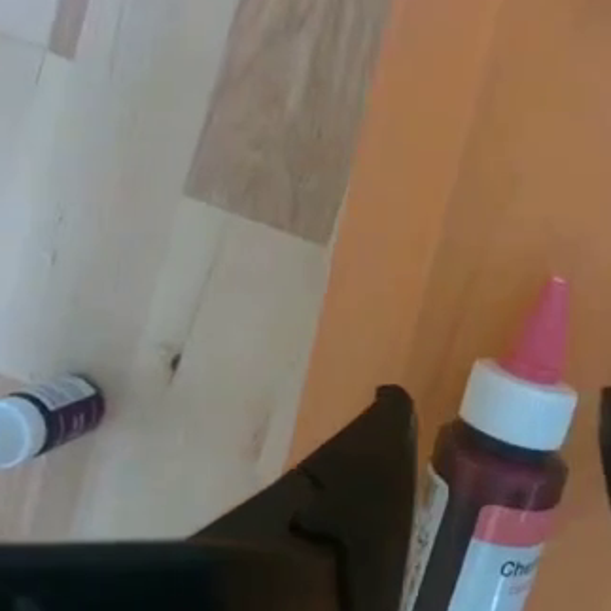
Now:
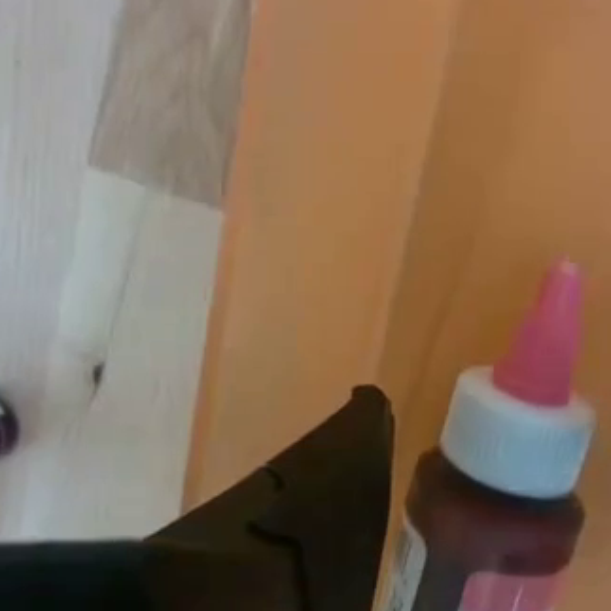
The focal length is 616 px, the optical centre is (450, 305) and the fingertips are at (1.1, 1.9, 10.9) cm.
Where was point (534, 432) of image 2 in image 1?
[532, 402]
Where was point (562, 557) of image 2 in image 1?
[554, 497]
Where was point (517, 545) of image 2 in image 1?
[519, 486]
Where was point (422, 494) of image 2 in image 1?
[444, 452]
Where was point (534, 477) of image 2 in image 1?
[533, 435]
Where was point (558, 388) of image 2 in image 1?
[551, 370]
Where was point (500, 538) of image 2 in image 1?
[506, 480]
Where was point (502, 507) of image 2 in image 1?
[508, 458]
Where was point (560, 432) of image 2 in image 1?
[552, 403]
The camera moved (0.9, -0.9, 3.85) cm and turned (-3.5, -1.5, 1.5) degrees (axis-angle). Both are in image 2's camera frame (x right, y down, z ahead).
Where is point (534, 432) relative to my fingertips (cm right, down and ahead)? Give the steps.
In image 1: (532, 402)
Lens distortion: small
Corrected for the turn = (532, 402) rotated by (3.5, 1.5, -1.5) degrees = (550, 362)
Disparity in y = 362 − 432 = -70 px
Pixels from centre = 362 − 305 = 57 px
Depth = (focal length × move down − pixels from centre × move ahead) ÷ disparity = (616 × (-0.9) − 57 × 3.85) ÷ (-70) = (-554.4 − 219.45) ÷ (-70) = -773.85 ÷ (-70) = 11.1 cm
Right of the camera = (x − centre x) × depth ÷ focal length = (534 − 450) × 11.1 ÷ 616 = 1.5 cm
Down from the camera = (y − centre y) × depth ÷ focal length = (432 − 305) × 11.1 ÷ 616 = 2.3 cm
From the fingertips = (right, down, depth) − fingertips = (1.5, 2.3, 11.1) − (1.1, 1.9, 10.9) = (0.4, 0.4, 0.2) cm
Between the fingers? yes
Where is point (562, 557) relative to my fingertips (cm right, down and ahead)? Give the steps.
In image 1: (554, 497)
Lens distortion: small
Corrected for the turn = (554, 497) rotated by (3.5, 1.5, -1.5) degrees = (573, 454)
Disparity in y = 454 − 557 = -103 px
Pixels from centre = 454 − 305 = 149 px
Depth = (focal length × move down − pixels from centre × move ahead) ÷ disparity = (616 × (-0.9) − 149 × 3.85) ÷ (-103) = (-554.4 − 573.65) ÷ (-103) = -1128.05 ÷ (-103) = 11.0 cm
Right of the camera = (x − centre x) × depth ÷ focal length = (562 − 450) × 11.0 ÷ 616 = 2.0 cm
Down from the camera = (y − centre y) × depth ÷ focal length = (557 − 305) × 11.0 ÷ 616 = 4.5 cm
From the fingertips = (right, down, depth) − fingertips = (2.0, 4.5, 11.0) − (1.1, 1.9, 10.9) = (0.9, 2.6, 0.1) cm
Between the fingers? no
